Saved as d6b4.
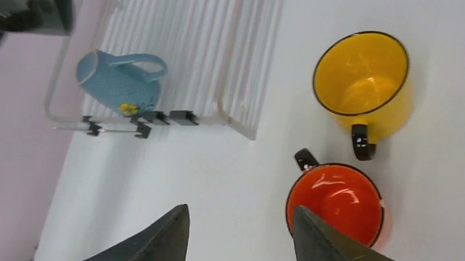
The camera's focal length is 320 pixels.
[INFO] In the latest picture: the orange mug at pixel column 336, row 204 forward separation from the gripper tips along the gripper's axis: 11.0 cm
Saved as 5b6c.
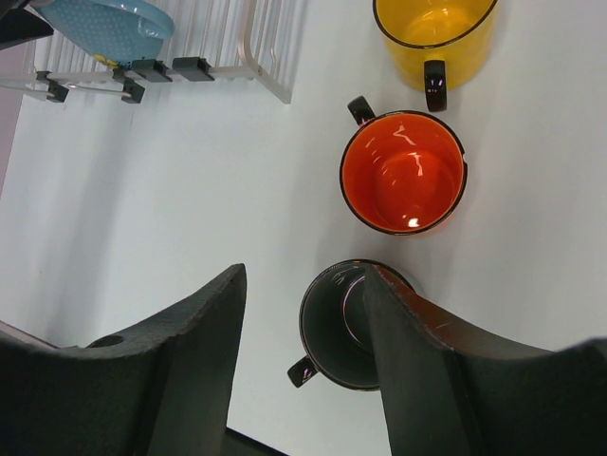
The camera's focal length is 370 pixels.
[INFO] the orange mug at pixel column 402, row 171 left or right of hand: right
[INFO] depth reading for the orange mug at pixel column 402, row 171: 32.3 cm
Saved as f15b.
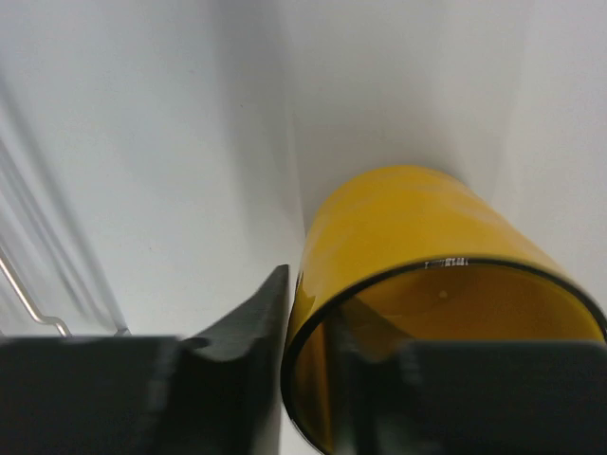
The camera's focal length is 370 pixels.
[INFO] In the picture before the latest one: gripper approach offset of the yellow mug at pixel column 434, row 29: 26.5 cm
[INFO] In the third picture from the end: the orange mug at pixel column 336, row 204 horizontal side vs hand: right
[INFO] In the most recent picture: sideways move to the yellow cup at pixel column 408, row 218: right 3.1 cm
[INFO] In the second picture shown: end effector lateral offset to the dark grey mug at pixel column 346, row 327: right 3.5 cm
